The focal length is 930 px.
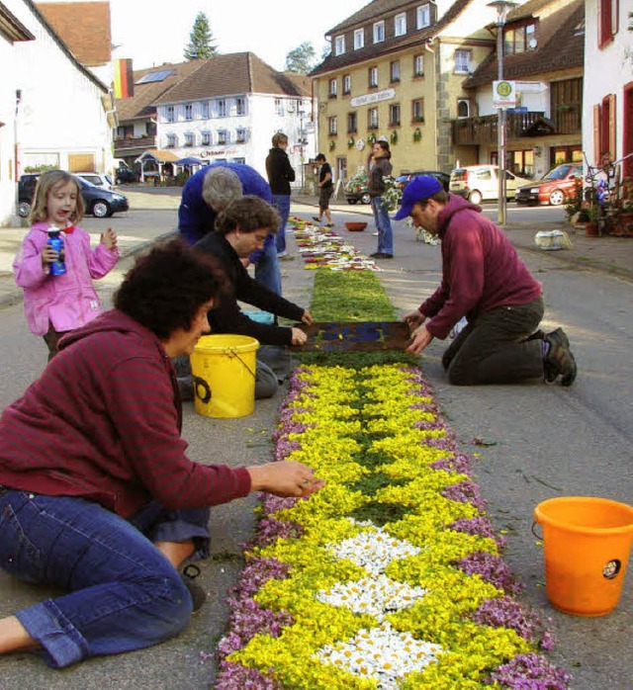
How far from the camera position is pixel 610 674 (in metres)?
2.96

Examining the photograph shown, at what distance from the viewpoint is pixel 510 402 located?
6398mm

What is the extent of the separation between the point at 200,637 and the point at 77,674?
438mm

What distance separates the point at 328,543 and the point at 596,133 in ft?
77.5

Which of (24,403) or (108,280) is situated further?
(108,280)

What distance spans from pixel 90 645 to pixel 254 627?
1.81ft

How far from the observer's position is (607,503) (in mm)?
3451

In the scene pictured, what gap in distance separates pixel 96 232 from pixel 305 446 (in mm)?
21560

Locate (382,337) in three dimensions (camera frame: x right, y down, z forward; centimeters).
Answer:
(51, -6, 721)

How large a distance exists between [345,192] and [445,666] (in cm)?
4041

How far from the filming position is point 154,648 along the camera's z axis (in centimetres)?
317

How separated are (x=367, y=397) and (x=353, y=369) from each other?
0.89 metres

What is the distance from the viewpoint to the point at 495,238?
6.64m

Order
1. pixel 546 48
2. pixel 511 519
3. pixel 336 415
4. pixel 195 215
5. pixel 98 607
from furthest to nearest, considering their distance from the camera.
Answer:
pixel 546 48 → pixel 195 215 → pixel 336 415 → pixel 511 519 → pixel 98 607

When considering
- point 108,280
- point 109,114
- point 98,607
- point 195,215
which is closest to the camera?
point 98,607

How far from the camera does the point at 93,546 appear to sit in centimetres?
313

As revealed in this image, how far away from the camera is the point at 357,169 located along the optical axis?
59.2 m

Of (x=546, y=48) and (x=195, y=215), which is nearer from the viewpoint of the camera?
(x=195, y=215)

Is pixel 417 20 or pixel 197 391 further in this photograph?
pixel 417 20

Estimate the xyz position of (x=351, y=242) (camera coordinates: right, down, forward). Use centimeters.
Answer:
(75, -219, 1981)

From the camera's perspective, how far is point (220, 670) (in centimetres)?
297

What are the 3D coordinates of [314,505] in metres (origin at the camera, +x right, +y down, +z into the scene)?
(-0.01, 0.74, 4.28)

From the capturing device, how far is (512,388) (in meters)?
6.79
